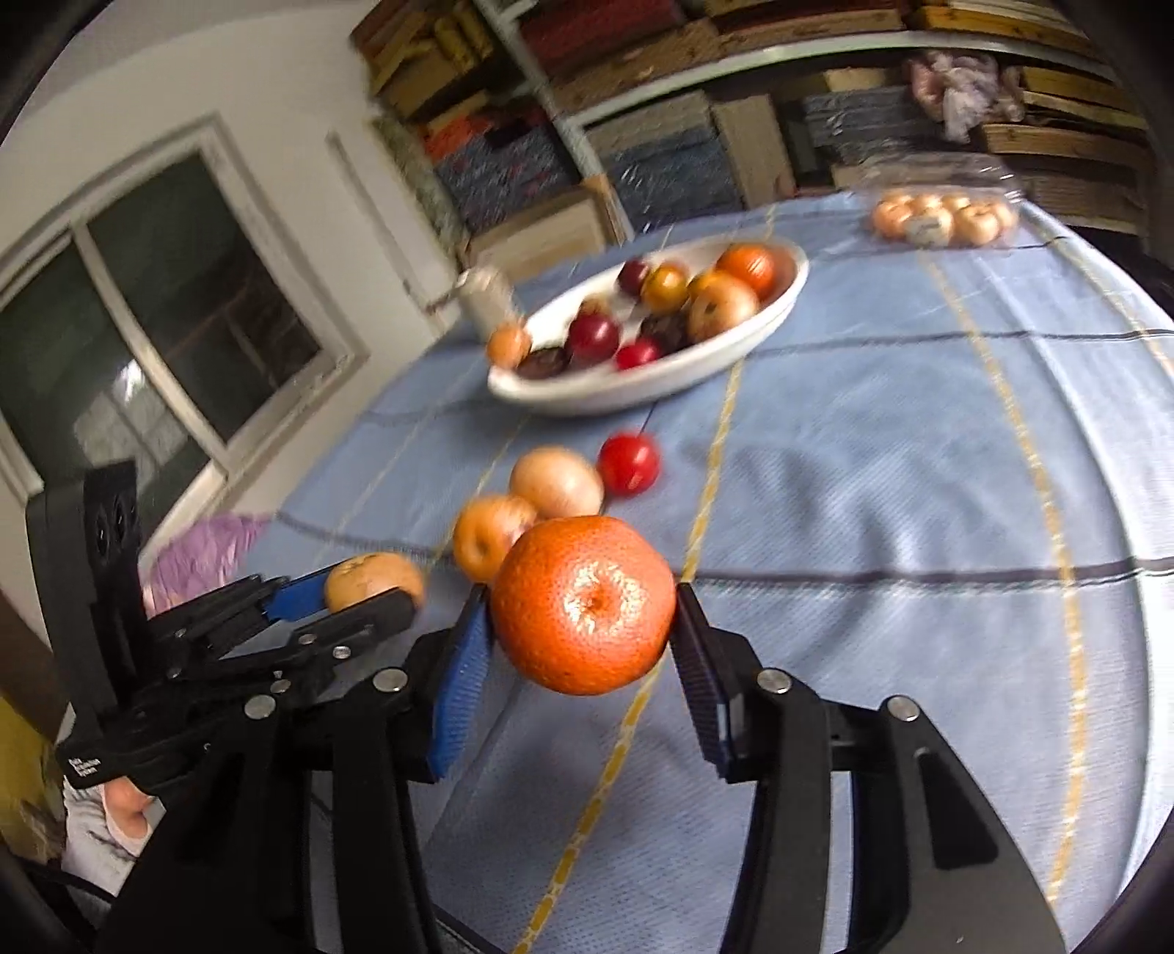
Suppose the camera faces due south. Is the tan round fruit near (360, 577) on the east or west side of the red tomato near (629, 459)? East
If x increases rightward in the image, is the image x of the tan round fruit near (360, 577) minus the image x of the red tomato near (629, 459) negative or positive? Negative
